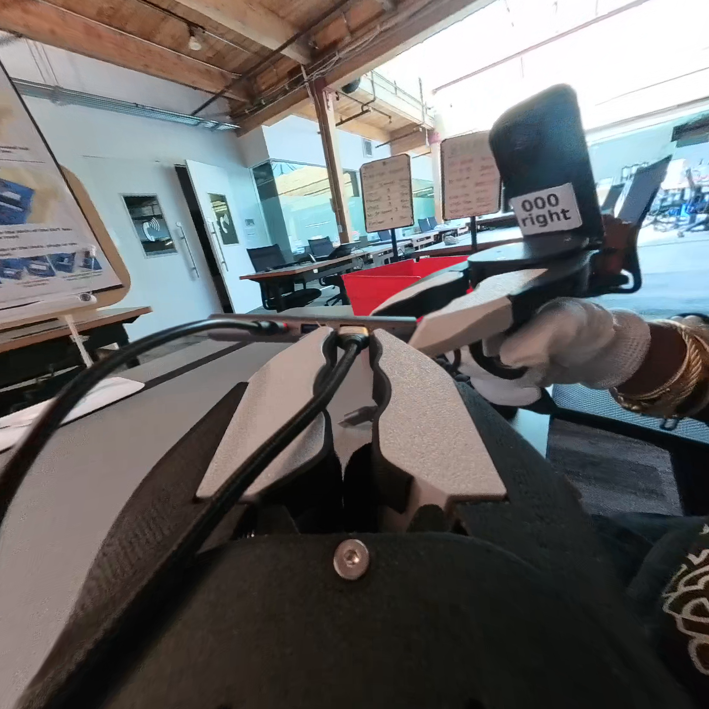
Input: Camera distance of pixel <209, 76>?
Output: 414 centimeters
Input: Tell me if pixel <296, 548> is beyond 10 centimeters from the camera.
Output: no
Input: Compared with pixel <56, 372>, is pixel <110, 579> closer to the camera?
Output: yes
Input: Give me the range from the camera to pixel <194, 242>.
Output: 472 centimeters
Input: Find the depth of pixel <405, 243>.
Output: 424 centimeters
